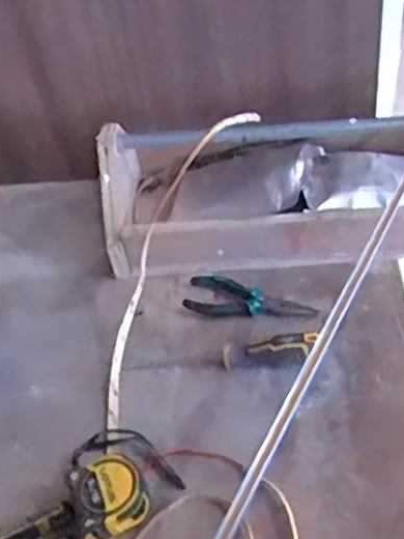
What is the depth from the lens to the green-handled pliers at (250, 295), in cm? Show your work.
Edge pixels: (190, 279), (313, 317)
Actual span parallel to the image plane ≈ 14.9 cm
Apparent span = √((313 − 190)² + (317 − 279)²) = 129 px
Focal length ≈ 690 px
Distance from the camera = focal length × actual span / apparent span = 690 × 14.9 / 129 = 79.7 cm
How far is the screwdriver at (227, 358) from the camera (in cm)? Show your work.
Edge pixels: (126, 366), (309, 353)
Actual span parallel to the image plane ≈ 19.5 cm
Apparent span = √((309 − 126)² + (366 − 353)²) = 183 px
Distance from the camera = focal length × actual span / apparent span = 690 × 19.5 / 183 = 73.5 cm
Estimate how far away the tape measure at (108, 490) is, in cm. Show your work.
Edge pixels: (100, 455), (118, 536)
Actual span parallel to the image plane ≈ 7.5 cm
Apparent span = √((118 − 100)² + (536 − 455)²) = 83 px
Distance from the camera = focal length × actual span / apparent span = 690 × 7.5 / 83 = 62.3 cm
